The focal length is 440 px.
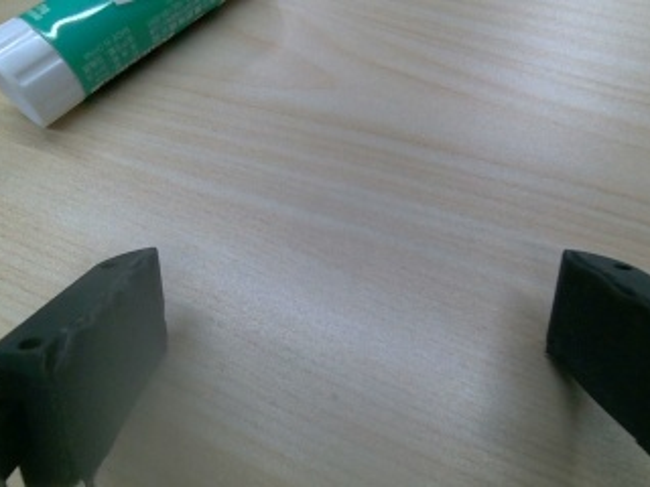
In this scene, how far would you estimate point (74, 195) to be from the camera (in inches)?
4.73

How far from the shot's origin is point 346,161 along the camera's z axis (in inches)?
5.02

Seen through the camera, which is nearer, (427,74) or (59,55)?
(59,55)

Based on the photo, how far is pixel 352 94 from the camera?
140mm

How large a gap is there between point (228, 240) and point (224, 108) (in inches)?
1.84

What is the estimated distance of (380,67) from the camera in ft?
0.477

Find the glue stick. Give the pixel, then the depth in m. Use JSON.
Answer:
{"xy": [106, 47], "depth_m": 0.126}

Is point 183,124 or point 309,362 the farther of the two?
point 183,124

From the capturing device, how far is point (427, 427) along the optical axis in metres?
0.095

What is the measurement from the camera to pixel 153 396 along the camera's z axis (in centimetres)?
9.6

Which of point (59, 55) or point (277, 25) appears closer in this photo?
point (59, 55)

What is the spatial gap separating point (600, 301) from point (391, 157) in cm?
6.9

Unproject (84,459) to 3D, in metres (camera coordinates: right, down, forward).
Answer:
(-0.033, 0.030, 0.060)

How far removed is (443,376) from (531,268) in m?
0.037

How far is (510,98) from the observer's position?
0.140 m

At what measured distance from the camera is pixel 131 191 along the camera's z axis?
4.77 inches

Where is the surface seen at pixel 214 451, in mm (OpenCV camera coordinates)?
(-23, 44, 92)

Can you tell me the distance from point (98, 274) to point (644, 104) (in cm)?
16.2
